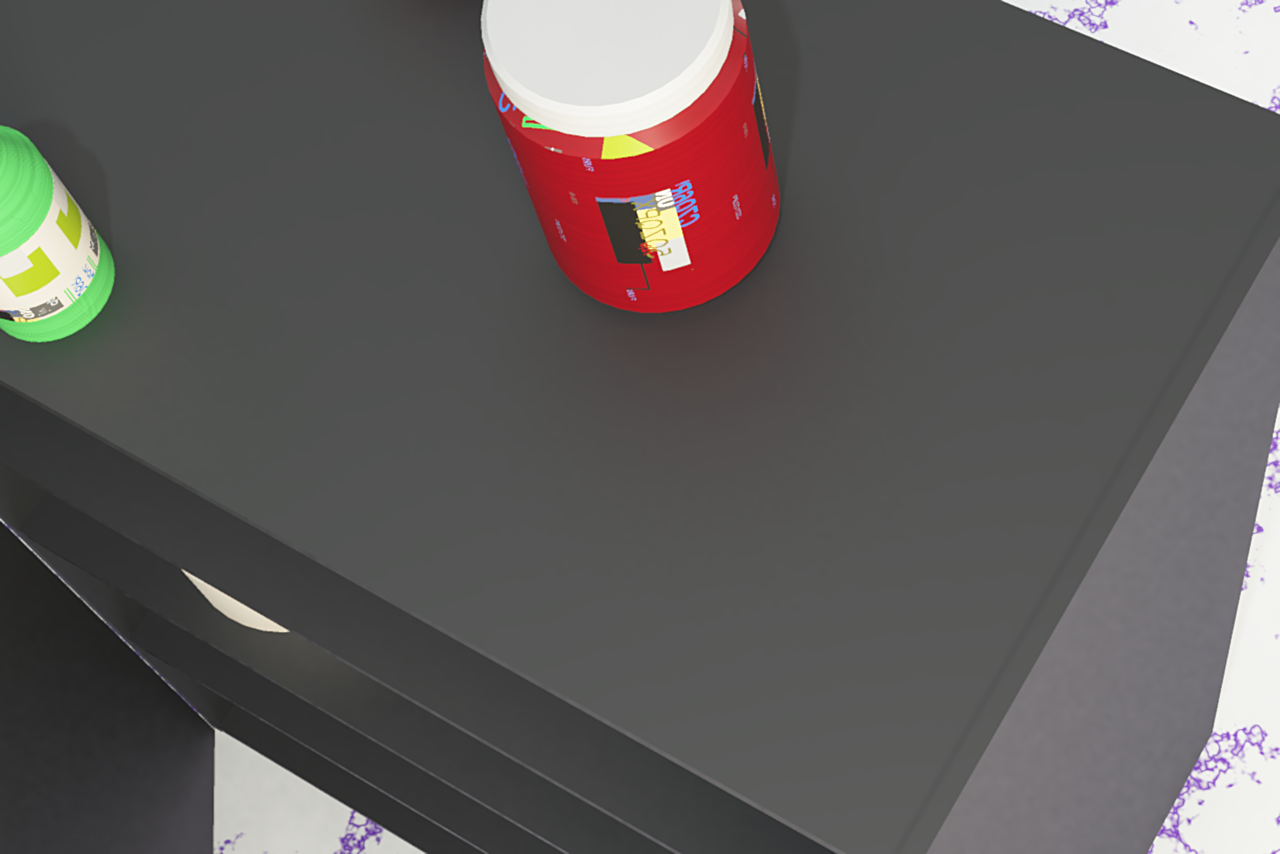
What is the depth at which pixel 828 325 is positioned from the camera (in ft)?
2.546

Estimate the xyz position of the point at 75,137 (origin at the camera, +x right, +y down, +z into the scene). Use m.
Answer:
(-0.202, -0.104, 0.854)

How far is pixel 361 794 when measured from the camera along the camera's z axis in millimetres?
1391

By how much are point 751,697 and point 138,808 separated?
0.639 meters

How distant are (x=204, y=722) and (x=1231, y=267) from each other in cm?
81.7

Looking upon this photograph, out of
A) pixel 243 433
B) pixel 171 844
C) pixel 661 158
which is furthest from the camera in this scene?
pixel 171 844

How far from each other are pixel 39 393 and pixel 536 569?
0.189m

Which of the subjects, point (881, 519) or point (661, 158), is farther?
point (881, 519)

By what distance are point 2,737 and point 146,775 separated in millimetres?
198

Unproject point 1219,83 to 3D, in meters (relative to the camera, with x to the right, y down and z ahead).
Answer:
(0.367, -0.218, 1.511)

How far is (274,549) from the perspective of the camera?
946 millimetres

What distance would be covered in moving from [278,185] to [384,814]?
0.633m

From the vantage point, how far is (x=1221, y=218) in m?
0.771

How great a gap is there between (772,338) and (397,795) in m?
0.524

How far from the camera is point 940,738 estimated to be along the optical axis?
2.337 feet

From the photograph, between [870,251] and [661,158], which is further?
[870,251]

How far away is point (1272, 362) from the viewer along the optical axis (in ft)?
2.886

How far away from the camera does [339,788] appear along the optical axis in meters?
1.395

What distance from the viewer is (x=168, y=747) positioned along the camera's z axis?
4.390 ft

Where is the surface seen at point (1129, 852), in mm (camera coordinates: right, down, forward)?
(251, 218, 1224)

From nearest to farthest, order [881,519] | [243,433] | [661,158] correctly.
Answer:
[661,158]
[881,519]
[243,433]

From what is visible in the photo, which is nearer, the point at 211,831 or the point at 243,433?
the point at 243,433

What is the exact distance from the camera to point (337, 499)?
777 millimetres
